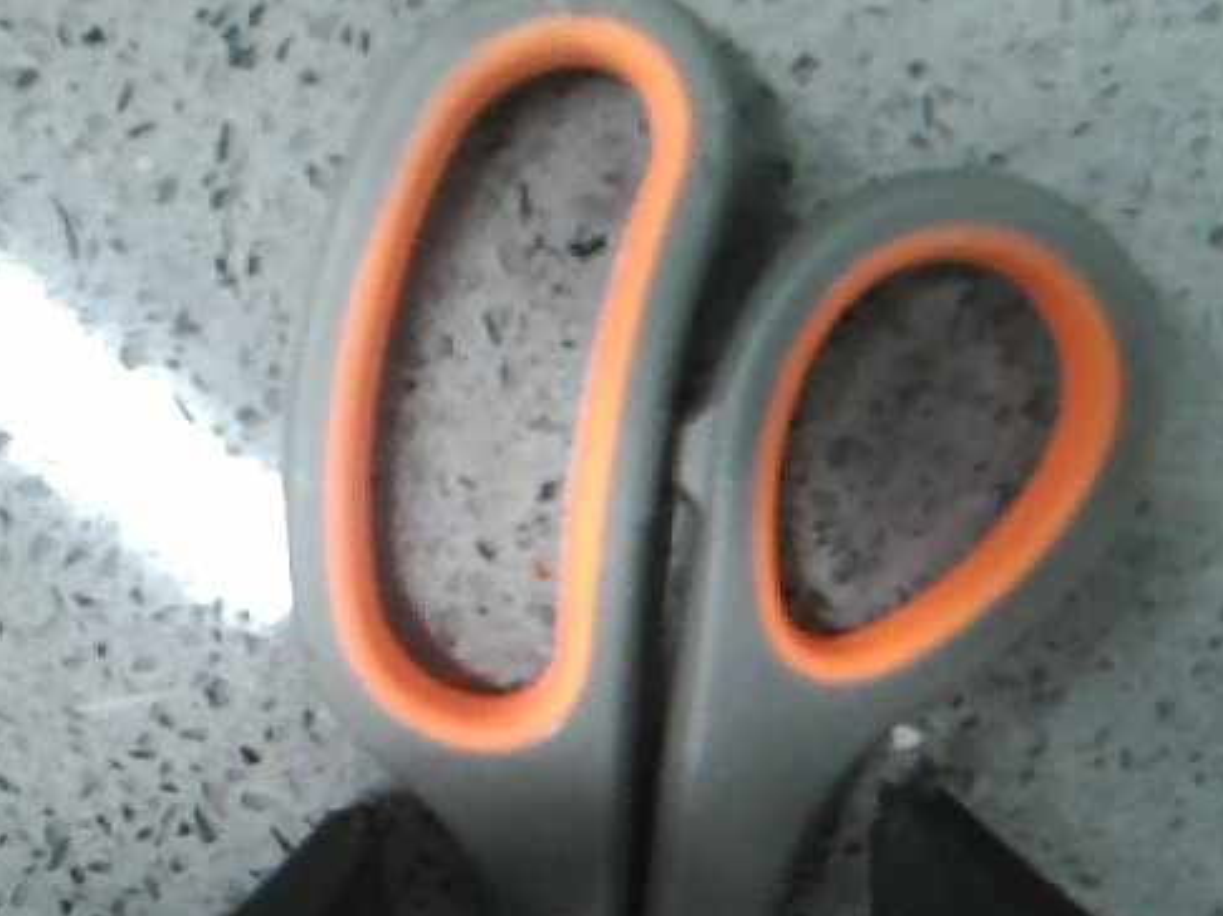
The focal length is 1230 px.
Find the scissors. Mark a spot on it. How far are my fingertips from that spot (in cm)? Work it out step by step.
Where the fingertips would meet: pixel (648, 890), depth ≈ 11.7 cm
Scissors: pixel (627, 796), depth ≈ 11.8 cm
Forward = object depth - fingertip depth = 11.8 - 11.7 = 0.1 cm
Right of the fingertips ≈ -0.2 cm
Down from the fingertips ≈ -0.9 cm
Straight-line distance = √(forward² + right² + down²) = √(0.1² + (-0.2)² + (-0.9)²) = 0.9 cm
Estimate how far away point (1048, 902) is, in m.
0.091
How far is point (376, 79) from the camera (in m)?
0.115
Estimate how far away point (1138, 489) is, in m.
0.125
